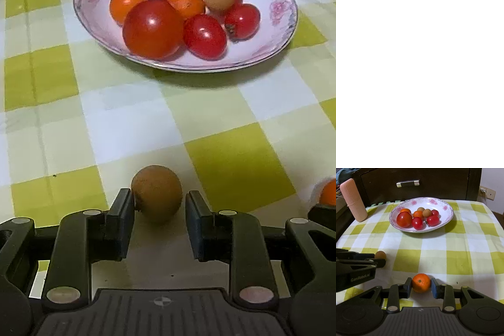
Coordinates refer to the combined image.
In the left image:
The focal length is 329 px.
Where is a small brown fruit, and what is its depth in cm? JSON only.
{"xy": [156, 193], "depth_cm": 14.8}
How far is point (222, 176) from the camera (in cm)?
19.0
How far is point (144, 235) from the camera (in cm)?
16.7
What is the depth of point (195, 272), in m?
0.157
